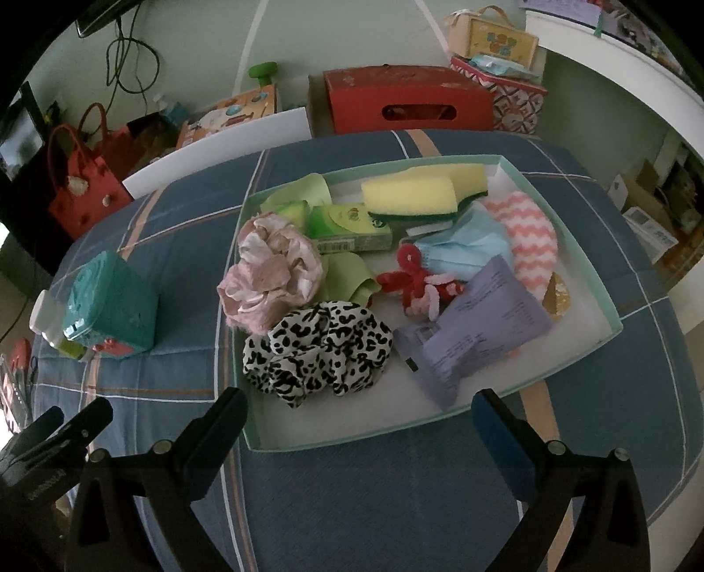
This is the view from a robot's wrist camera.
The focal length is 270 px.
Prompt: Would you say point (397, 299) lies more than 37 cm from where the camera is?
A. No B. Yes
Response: A

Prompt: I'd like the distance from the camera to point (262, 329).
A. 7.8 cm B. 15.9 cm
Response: B

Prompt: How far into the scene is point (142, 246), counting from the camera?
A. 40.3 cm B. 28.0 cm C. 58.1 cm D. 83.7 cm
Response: B

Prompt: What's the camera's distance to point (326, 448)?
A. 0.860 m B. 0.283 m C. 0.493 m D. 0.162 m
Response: D

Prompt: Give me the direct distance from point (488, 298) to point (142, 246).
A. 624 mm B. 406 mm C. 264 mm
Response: B

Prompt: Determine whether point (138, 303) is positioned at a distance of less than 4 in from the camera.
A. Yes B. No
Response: B

